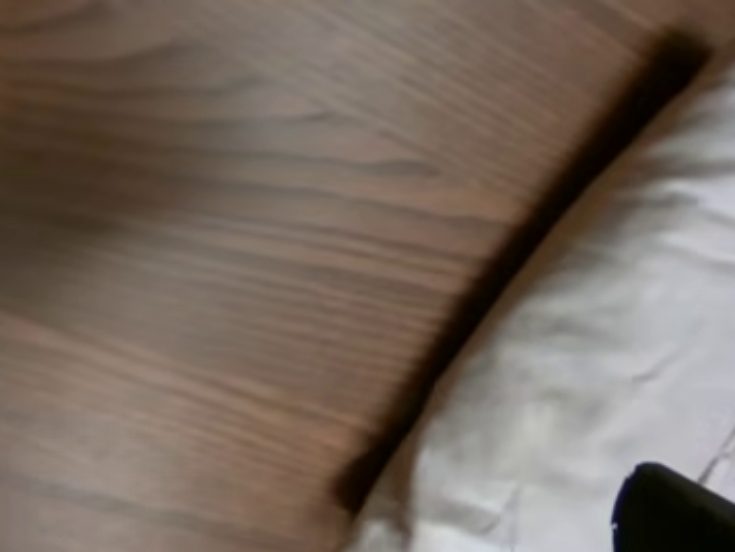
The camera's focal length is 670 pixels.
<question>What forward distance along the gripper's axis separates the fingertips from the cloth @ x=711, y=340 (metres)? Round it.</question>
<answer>0.19 metres</answer>
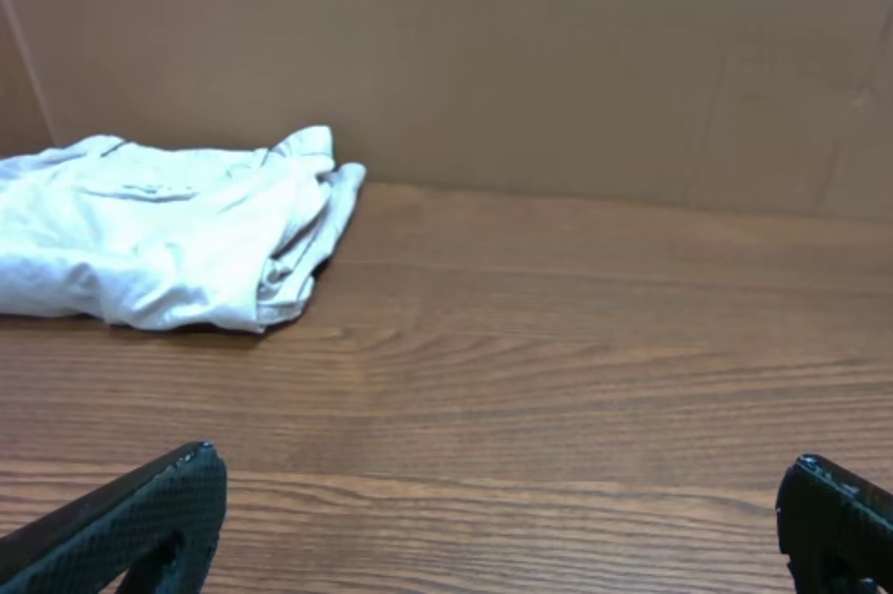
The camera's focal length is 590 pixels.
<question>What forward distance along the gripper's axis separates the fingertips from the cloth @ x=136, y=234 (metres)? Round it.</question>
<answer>0.30 metres</answer>
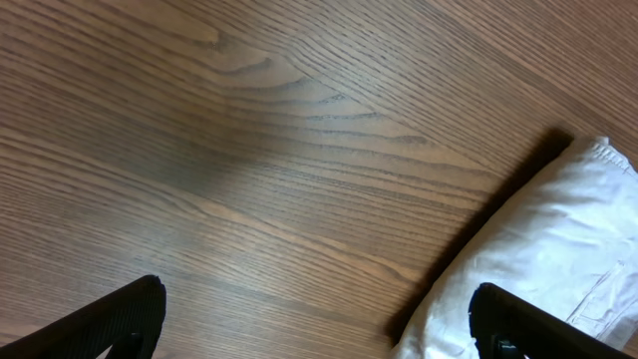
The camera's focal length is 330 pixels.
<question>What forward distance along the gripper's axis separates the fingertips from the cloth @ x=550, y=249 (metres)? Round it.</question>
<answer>0.16 metres</answer>
